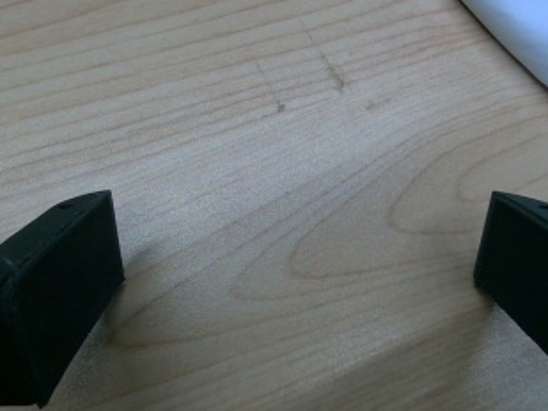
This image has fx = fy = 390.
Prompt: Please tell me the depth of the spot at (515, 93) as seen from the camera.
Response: Maybe 122 mm.

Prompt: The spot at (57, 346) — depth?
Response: 66 mm, roughly.

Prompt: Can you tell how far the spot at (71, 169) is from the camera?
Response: Roughly 107 mm from the viewpoint.

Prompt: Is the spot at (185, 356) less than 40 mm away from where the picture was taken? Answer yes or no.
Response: No

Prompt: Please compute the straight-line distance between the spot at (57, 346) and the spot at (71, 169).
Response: That's roughly 57 mm.

